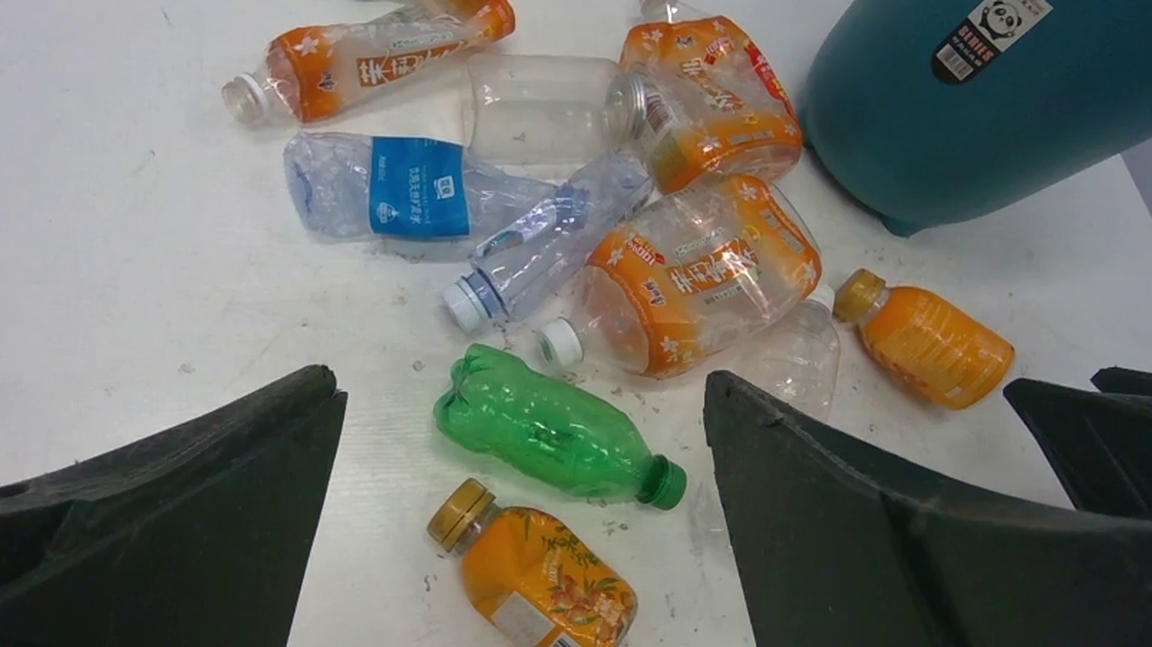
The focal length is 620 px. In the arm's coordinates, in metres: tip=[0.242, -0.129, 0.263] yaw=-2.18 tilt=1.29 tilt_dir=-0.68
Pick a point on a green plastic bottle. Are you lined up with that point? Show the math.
Green plastic bottle: at (511, 413)
Where the gripper would land if it went straight down: (431, 495)
Error right in the picture ~ 0.037 m
Error up in the picture ~ 0.041 m
Picture right, in the arm's axes = (cos(yaw), sin(yaw)) = (cos(-2.18), sin(-2.18)) = (-0.572, -0.820)
Picture up, in the arm's axes = (-sin(yaw), cos(yaw)) = (0.820, -0.572)
Move = error right * picture right + error up * picture up = 0.037 * (-0.572, -0.820) + 0.041 * (0.820, -0.572) = (0.012, -0.054) m
Target = tip + move = (0.242, -0.129) + (0.012, -0.054) = (0.254, -0.183) m
Length of the move = sqrt(0.012**2 + (-0.054)**2) = 0.055 m
Lined up (within 0.02 m)? 0.055 >= 0.02, so no
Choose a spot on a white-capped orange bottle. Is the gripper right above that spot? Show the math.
White-capped orange bottle: at (702, 270)
Where the gripper would land if it went straight down: (431, 495)
Error right in the picture ~ 0.157 m
Error up in the picture ~ 0.139 m
Picture right, in the arm's axes = (cos(yaw), sin(yaw)) = (cos(-2.18), sin(-2.18)) = (-0.572, -0.820)
Picture up, in the arm's axes = (-sin(yaw), cos(yaw)) = (0.820, -0.572)
Move = error right * picture right + error up * picture up = 0.157 * (-0.572, -0.820) + 0.139 * (0.820, -0.572) = (0.024, -0.208) m
Target = tip + move = (0.242, -0.129) + (0.024, -0.208) = (0.266, -0.337) m
Length of the move = sqrt(0.024**2 + (-0.208)**2) = 0.209 m
Lined up (within 0.02 m)? 0.209 >= 0.02, so no
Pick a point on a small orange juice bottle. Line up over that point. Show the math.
Small orange juice bottle: at (926, 339)
Where the gripper would land if it went straight down: (431, 495)
Error right in the picture ~ 0.335 m
Error up in the picture ~ 0.113 m
Picture right, in the arm's axes = (cos(yaw), sin(yaw)) = (cos(-2.18), sin(-2.18)) = (-0.572, -0.820)
Picture up, in the arm's axes = (-sin(yaw), cos(yaw)) = (0.820, -0.572)
Move = error right * picture right + error up * picture up = 0.335 * (-0.572, -0.820) + 0.113 * (0.820, -0.572) = (-0.099, -0.339) m
Target = tip + move = (0.242, -0.129) + (-0.099, -0.339) = (0.143, -0.468) m
Length of the move = sqrt((-0.099)**2 + (-0.339)**2) = 0.353 m
Already lined up (within 0.02 m)? 0.353 >= 0.02, so no
